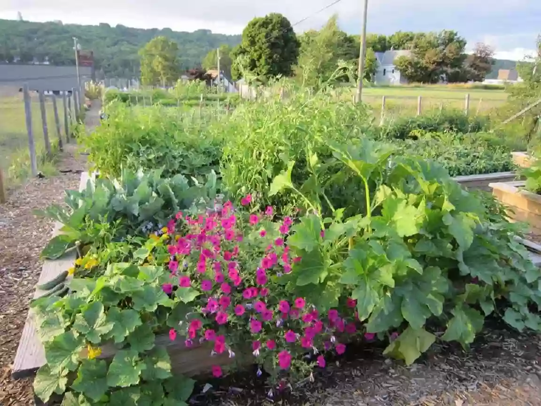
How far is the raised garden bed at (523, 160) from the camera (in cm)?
534.4
